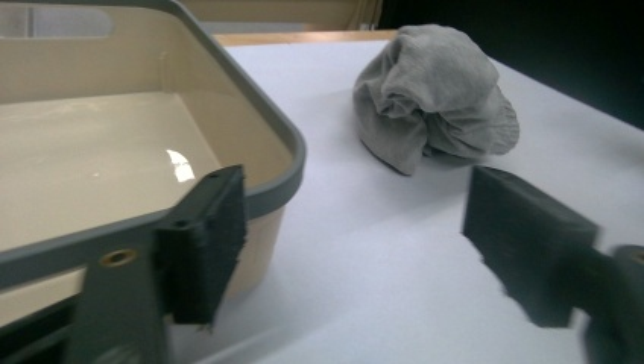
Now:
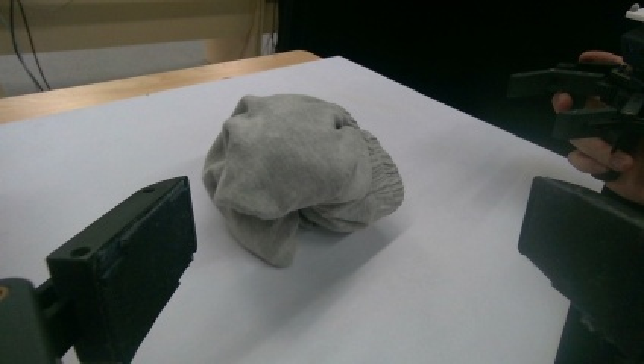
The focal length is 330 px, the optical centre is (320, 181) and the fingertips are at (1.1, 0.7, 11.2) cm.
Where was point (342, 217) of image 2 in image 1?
[465, 140]
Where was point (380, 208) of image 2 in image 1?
[497, 141]
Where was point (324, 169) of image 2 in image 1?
[475, 76]
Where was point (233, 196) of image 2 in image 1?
[404, 84]
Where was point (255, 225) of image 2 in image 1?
[392, 133]
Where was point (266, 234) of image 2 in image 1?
[400, 142]
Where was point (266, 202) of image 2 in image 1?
[426, 94]
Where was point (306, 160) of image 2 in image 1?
[462, 66]
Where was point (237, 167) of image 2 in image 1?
[409, 64]
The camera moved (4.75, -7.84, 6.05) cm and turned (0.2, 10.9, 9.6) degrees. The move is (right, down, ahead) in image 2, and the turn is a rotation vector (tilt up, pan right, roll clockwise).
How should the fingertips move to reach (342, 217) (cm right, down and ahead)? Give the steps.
In image 1: (465, 140)
Lens distortion: small
With the camera's turn undone = (465, 140) rotated by (-0.2, -10.9, -9.6) degrees = (387, 126)
Shift in y = 126 − 217 = -91 px
Pixels from centre = 126 − 181 = -55 px
Depth = (focal length × move down − pixels from centre × move ahead) ÷ shift = (330 × (-7.84) − (-55) × 6.05) ÷ (-91) = (-2587.2 − (-332.75)) ÷ (-91) = -2254.45 ÷ (-91) = 24.8 cm
Right of the camera = (x − centre x) × depth ÷ focal length = (342 − 320) × 24.8 ÷ 330 = 1.7 cm
Down from the camera = (y − centre y) × depth ÷ focal length = (217 − 181) × 24.8 ÷ 330 = 2.7 cm
From the fingertips = (right, down, depth) − fingertips = (1.7, 2.7, 24.8) − (1.1, 0.7, 11.2) = (0.6, 2.0, 13.6) cm
Between the fingers? no
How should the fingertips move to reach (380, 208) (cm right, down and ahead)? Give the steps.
In image 1: (497, 141)
Lens distortion: small
With the camera's turn undone = (497, 141) rotated by (-0.2, -10.9, -9.6) degrees = (415, 123)
Shift in y = 123 − 208 = -85 px
Pixels from centre = 123 − 181 = -58 px
Depth = (focal length × move down − pixels from centre × move ahead) ÷ shift = (330 × (-7.84) − (-58) × 6.05) ÷ (-85) = (-2587.2 − (-350.9)) ÷ (-85) = -2236.3 ÷ (-85) = 26.3 cm
Right of the camera = (x − centre x) × depth ÷ focal length = (380 − 320) × 26.3 ÷ 330 = 4.8 cm
Down from the camera = (y − centre y) × depth ÷ focal length = (208 − 181) × 26.3 ÷ 330 = 2.2 cm
From the fingertips = (right, down, depth) − fingertips = (4.8, 2.2, 26.3) − (1.1, 0.7, 11.2) = (3.7, 1.5, 15.1) cm
Between the fingers? no
